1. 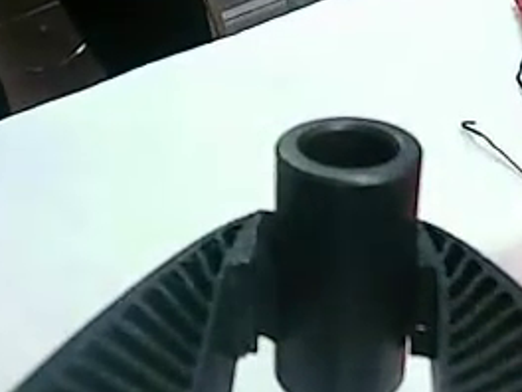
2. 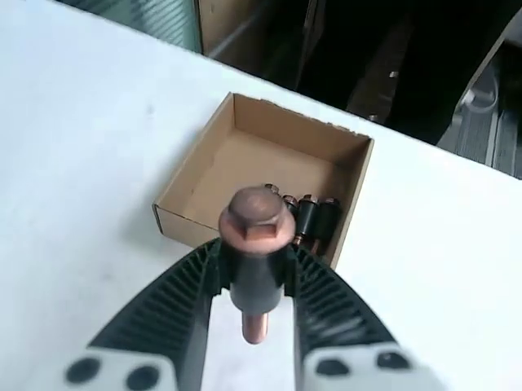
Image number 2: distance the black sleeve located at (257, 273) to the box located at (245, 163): 28 centimeters
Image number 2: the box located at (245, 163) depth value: 39 centimeters
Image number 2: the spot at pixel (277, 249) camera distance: 11 centimeters
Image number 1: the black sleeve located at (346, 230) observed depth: 12 centimeters
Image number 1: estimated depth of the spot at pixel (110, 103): 48 centimeters
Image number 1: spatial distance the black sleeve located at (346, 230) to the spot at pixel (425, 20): 37 centimeters
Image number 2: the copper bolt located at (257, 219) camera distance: 11 centimeters
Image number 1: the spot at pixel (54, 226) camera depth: 44 centimeters
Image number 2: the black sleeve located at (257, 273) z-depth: 12 centimeters
